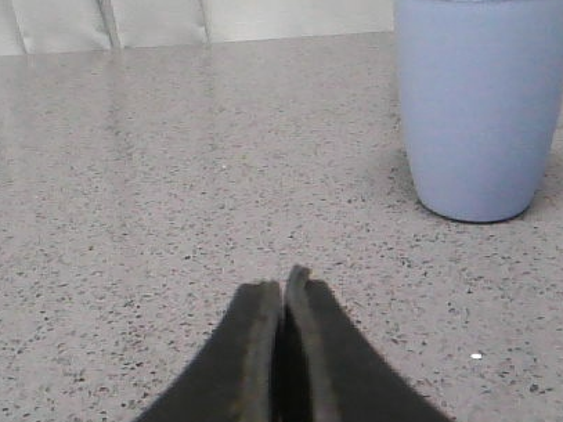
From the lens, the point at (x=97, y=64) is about 0.619 meters away.
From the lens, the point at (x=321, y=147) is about 0.406 meters away.
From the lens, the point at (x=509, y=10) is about 0.252 meters away.
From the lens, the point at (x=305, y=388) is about 0.091 meters away.
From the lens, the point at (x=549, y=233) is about 0.300 meters away.
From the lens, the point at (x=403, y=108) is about 0.310 meters away.
